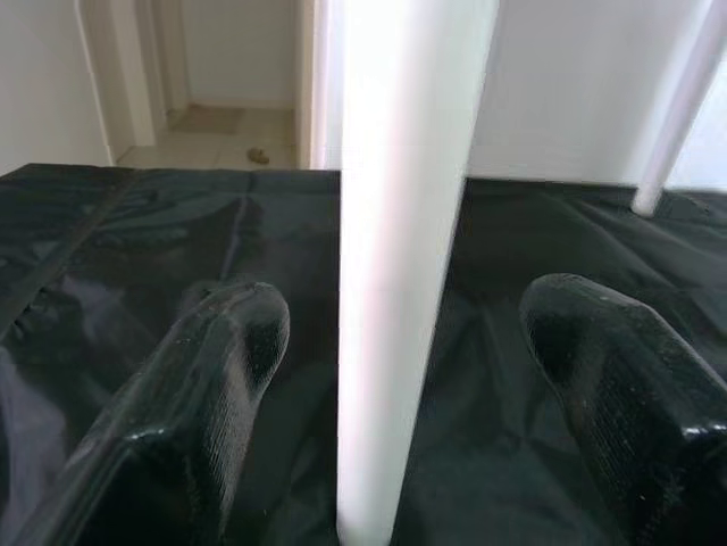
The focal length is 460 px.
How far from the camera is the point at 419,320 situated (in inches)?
4.80

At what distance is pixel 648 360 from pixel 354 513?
129mm

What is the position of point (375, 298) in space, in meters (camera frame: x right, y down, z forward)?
(0.002, 0.007, 0.118)

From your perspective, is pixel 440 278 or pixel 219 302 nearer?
pixel 219 302

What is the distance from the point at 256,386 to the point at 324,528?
0.128m

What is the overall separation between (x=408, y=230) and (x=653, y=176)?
54.1 centimetres

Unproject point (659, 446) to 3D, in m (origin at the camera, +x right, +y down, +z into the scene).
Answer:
(0.038, 0.023, 0.060)

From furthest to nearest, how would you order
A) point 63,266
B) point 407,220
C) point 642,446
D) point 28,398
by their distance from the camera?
point 63,266 > point 28,398 > point 407,220 > point 642,446

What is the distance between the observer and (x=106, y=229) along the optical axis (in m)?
0.411

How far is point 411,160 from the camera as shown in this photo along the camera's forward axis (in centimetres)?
9.9

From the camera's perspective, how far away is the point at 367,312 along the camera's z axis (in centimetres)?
12.0

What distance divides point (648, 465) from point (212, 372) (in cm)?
6.1

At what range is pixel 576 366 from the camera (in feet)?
0.263

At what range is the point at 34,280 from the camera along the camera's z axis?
334 mm

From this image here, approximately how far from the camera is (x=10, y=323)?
0.291m

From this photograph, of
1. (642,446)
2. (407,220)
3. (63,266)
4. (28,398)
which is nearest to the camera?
(642,446)

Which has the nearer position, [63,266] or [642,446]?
[642,446]

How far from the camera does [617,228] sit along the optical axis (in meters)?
0.479

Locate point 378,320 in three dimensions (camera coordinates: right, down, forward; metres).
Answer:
(0.003, 0.013, 0.120)

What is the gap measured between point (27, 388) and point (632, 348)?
0.286 meters

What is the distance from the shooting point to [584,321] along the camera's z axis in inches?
3.09

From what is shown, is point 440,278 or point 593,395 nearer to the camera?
point 593,395
